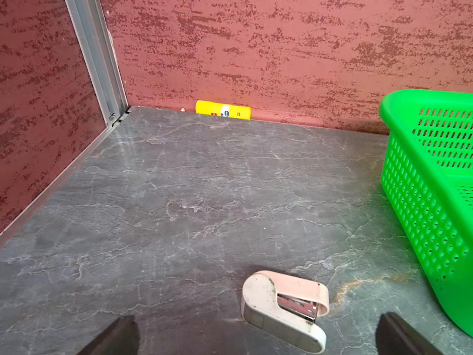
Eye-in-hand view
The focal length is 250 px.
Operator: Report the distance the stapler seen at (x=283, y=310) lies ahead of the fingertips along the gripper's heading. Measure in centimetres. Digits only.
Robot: 5.6
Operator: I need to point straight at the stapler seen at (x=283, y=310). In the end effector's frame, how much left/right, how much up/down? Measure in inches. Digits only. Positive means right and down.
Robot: 0.7, 2.5
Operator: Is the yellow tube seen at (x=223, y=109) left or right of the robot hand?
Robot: left
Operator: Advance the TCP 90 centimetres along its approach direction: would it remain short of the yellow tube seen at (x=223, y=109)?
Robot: no
